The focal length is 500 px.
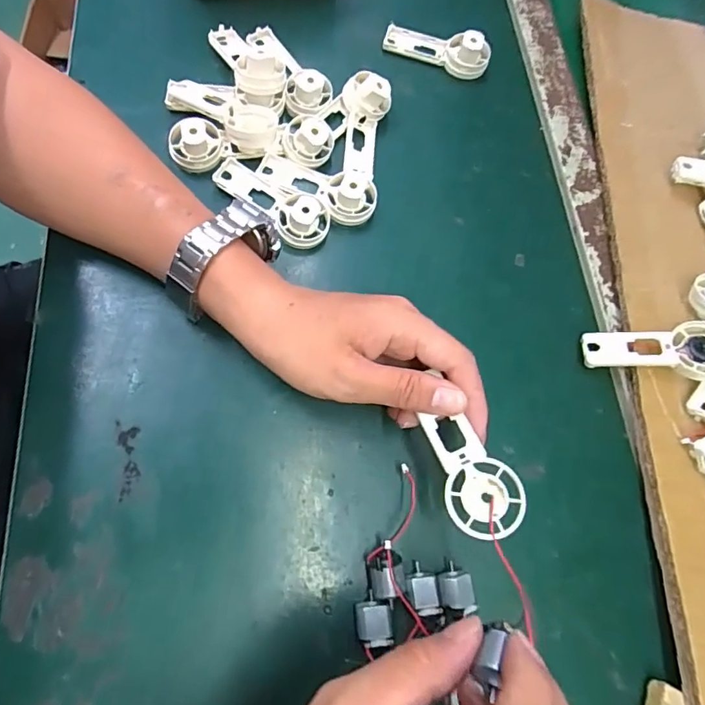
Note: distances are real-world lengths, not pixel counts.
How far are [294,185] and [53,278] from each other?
18.4 centimetres

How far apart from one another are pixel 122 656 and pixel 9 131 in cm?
31.2

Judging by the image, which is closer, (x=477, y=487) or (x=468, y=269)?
(x=477, y=487)

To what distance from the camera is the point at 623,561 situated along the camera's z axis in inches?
13.59

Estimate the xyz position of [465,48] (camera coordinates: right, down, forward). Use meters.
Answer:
(0.098, -0.264, 0.417)

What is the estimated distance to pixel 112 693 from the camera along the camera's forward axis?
0.936 ft

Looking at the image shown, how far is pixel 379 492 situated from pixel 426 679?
12.7 cm

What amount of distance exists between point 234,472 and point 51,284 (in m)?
0.178

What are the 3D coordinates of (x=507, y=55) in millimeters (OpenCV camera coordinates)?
(145, -279, 453)

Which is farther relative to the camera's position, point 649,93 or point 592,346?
point 649,93

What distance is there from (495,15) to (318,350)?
16.42 inches

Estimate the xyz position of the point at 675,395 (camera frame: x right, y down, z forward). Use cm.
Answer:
(22.2, 2.7, 36.8)

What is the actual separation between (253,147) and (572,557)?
1.152 feet

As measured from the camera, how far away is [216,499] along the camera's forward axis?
319 mm

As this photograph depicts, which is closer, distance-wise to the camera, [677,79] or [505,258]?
[505,258]

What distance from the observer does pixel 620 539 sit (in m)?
0.349

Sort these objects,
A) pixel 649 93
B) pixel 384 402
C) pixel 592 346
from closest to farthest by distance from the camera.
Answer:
1. pixel 384 402
2. pixel 592 346
3. pixel 649 93

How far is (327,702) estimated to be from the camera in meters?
0.209

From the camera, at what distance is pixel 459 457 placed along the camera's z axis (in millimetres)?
287

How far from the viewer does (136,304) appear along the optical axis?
1.100ft

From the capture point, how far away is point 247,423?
1.086 ft

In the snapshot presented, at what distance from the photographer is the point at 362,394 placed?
10.86 inches

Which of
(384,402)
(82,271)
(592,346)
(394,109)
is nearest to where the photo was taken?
(384,402)
